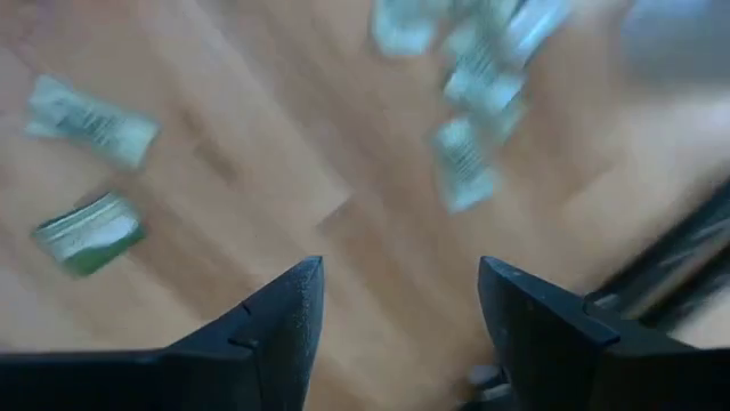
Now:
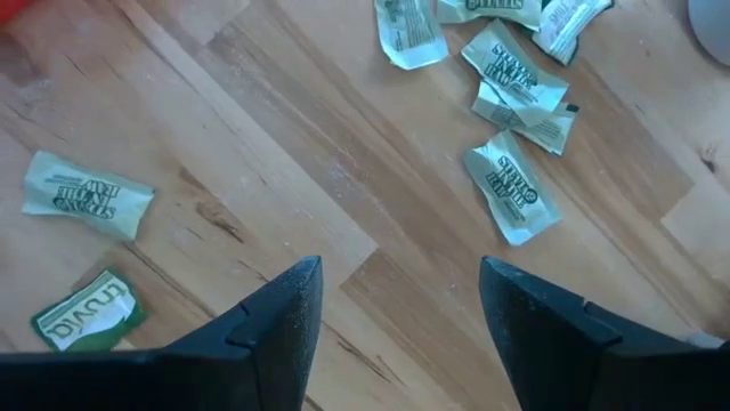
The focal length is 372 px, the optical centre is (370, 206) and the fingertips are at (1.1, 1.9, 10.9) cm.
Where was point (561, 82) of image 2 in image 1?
[515, 83]
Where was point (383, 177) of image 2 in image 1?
[361, 139]
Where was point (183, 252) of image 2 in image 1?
[182, 184]
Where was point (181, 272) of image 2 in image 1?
[180, 201]
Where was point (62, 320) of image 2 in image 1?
[65, 232]
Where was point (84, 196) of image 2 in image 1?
[89, 125]
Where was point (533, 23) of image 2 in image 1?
[502, 28]
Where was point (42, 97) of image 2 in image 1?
[44, 21]
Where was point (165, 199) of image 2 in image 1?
[168, 136]
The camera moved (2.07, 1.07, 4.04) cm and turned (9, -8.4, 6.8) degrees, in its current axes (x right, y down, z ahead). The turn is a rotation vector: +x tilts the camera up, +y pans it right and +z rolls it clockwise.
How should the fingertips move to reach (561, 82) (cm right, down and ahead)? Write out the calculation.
Match in image 1: (515, 83)
Lens distortion: small
Corrected for the turn = (515, 83) rotated by (-9, 8.4, -6.8) degrees = (561, 119)
Parallax in y = 119 − 82 = 37 px
Pixels from centre = 119 − 206 = -87 px
Depth = (focal length × move down − pixels from centre × move ahead) ÷ parallax = (372 × 1.07 − (-87) × 4.04) ÷ 37 = (398.04 − (-351.48)) ÷ 37 = 749.52 ÷ 37 = 20.3 cm
Right of the camera = (x − centre x) × depth ÷ focal length = (561 − 370) × 20.3 ÷ 372 = 10.4 cm
Down from the camera = (y − centre y) × depth ÷ focal length = (82 − 206) × 20.3 ÷ 372 = -6.8 cm
Offset = (right, down, depth) − fingertips = (10.4, -6.8, 20.3) − (1.1, 1.9, 10.9) = (9.3, -8.7, 9.4) cm
Would the fingertips close on that exact spot? no
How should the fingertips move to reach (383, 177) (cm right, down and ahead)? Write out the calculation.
Match in image 1: (361, 139)
Lens distortion: small
Corrected for the turn = (361, 139) rotated by (-9, 8.4, -6.8) degrees = (411, 196)
Parallax in x = 411 − 383 = 28 px
Pixels from centre = 411 − 370 = 41 px
Depth = (focal length × move right − pixels from centre × move ahead) ÷ parallax = (372 × 2.07 − 41 × 4.04) ÷ 28 = (770.04 − 165.64) ÷ 28 = 604.4 ÷ 28 = 21.6 cm
Right of the camera = (x − centre x) × depth ÷ focal length = (383 − 370) × 21.6 ÷ 372 = 0.8 cm
Down from the camera = (y − centre y) × depth ÷ focal length = (177 − 206) × 21.6 ÷ 372 = -1.7 cm
Offset = (right, down, depth) − fingertips = (0.8, -1.7, 21.6) − (1.1, 1.9, 10.9) = (-0.3, -3.6, 10.7) cm
Would the fingertips close on that exact spot? no
